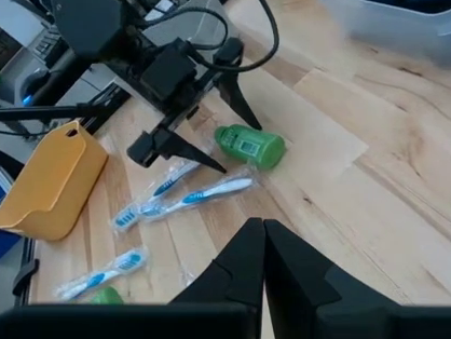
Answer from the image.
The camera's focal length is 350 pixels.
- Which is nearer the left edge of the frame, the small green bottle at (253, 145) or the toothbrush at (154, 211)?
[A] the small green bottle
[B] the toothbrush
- B
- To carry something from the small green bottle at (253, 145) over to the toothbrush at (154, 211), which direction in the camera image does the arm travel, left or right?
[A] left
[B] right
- A
